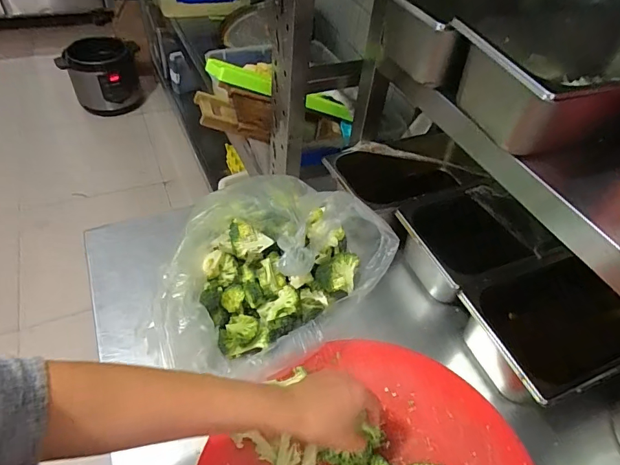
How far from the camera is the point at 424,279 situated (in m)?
0.671

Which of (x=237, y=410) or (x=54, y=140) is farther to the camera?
(x=54, y=140)

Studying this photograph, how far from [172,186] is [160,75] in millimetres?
556

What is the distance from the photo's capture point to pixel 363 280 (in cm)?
59.0

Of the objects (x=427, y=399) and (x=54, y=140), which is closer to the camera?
(x=427, y=399)

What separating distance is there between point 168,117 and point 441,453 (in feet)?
6.005

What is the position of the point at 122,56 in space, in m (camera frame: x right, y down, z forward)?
(-0.840, -0.788, 1.866)

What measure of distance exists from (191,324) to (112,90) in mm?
1748

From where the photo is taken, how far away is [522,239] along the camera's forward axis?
642mm

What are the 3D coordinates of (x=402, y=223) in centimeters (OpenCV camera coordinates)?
(15.1, -1.4, 68.1)

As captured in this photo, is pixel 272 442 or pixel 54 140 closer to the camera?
pixel 272 442

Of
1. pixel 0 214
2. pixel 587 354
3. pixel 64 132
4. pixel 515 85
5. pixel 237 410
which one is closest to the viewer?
pixel 237 410

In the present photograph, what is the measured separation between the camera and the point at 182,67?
5.939ft

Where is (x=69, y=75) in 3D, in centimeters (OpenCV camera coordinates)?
(-105.0, -68.5, 181.7)

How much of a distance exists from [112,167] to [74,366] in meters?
1.659

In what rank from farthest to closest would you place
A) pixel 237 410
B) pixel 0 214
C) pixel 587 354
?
pixel 0 214 → pixel 587 354 → pixel 237 410

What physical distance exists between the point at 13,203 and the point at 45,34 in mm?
1075

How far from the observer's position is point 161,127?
191.5 centimetres

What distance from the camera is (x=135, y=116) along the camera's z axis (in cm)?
193.9

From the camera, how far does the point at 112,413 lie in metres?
0.325

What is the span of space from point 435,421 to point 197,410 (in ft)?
1.074

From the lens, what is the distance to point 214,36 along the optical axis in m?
1.485

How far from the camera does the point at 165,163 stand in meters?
1.814
